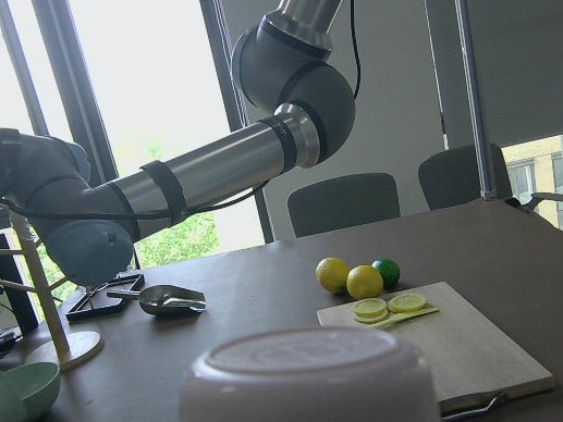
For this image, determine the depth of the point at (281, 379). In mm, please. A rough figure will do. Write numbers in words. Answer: one hundred sixty-three millimetres
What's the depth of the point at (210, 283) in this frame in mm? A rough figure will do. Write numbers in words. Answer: one thousand two hundred twenty-three millimetres
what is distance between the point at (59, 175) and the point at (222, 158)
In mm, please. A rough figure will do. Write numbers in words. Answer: one hundred seventy-seven millimetres
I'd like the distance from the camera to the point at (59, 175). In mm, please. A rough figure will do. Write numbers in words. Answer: five hundred twenty-nine millimetres
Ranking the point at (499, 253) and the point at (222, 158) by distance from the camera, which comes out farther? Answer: the point at (499, 253)
